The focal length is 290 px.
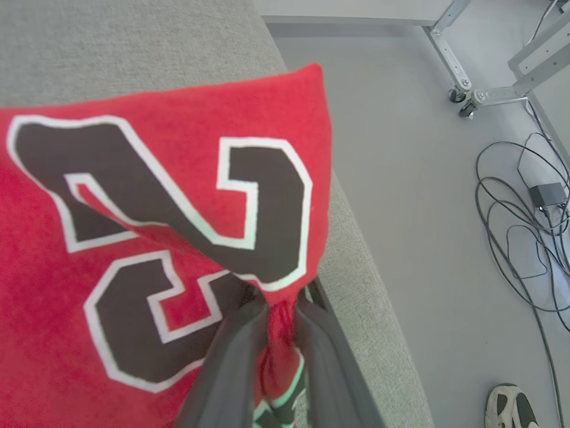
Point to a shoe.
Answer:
(510, 406)

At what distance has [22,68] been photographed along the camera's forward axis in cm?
16.0

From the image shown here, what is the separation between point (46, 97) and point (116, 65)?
0.05 m

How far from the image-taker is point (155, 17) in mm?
215

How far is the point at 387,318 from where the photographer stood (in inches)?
8.78

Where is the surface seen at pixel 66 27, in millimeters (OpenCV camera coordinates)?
(-143, -123, 183)

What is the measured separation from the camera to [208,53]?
21.9 cm

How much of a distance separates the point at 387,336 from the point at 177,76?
0.24m

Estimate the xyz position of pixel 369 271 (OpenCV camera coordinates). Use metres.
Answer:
(0.066, 0.046, 0.232)

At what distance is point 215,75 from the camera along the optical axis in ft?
0.69

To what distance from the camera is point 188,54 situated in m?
0.21

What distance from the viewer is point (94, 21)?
0.631ft

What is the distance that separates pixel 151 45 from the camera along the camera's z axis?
0.661 ft

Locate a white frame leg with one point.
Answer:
(462, 78)

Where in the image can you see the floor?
(403, 149)
